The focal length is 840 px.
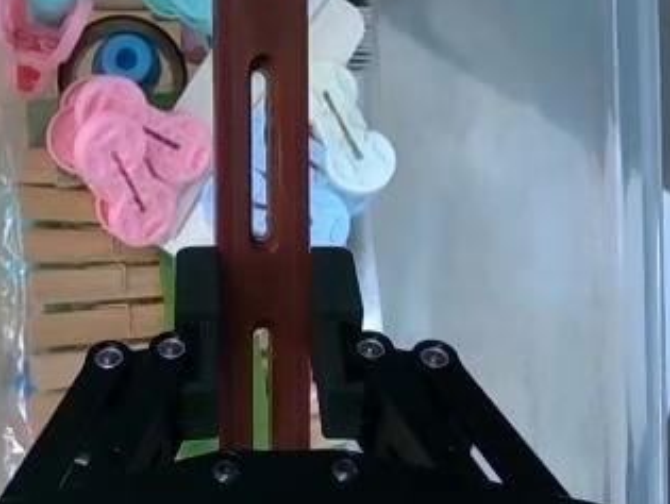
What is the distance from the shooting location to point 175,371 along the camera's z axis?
0.150 m

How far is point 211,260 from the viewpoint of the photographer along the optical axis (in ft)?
0.540

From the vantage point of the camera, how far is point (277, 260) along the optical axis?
0.544 ft

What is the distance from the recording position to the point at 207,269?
0.163m

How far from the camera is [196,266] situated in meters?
0.164

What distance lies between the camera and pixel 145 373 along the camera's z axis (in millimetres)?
149

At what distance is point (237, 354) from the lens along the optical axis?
16.7 centimetres

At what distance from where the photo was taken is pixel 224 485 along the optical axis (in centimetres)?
12.1
